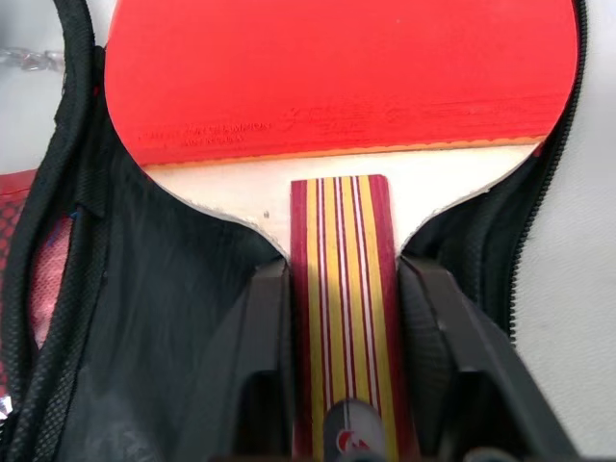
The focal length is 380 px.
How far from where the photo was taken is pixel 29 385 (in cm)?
11.0

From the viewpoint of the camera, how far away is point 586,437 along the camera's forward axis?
0.096 m

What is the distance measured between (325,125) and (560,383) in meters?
0.095

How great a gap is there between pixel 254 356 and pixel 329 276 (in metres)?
0.029

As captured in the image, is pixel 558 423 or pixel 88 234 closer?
pixel 558 423

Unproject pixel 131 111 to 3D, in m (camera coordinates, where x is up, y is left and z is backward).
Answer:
(0.036, 0.052, -0.115)

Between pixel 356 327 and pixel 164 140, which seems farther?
pixel 164 140

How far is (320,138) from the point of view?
0.355 ft

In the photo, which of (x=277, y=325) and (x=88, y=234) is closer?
(x=277, y=325)

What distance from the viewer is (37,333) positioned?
0.119m

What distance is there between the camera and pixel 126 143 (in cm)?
11.3

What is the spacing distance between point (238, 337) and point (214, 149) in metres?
0.064

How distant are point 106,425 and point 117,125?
8.7 cm

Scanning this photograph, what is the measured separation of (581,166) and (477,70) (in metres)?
0.045

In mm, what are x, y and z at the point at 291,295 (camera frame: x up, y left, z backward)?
(-14, 3, -85)

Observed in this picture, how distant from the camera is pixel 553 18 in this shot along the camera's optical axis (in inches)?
4.38

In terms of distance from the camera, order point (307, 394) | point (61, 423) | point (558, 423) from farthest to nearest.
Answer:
point (61, 423) → point (307, 394) → point (558, 423)

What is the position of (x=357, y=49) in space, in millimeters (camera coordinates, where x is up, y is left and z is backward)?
(55, -16, -114)

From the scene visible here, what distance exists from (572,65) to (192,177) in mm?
114

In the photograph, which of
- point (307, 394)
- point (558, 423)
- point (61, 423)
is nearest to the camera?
point (558, 423)

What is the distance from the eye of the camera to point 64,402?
0.110m

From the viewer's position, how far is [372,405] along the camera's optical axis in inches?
2.97

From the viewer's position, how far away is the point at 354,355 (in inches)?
3.10
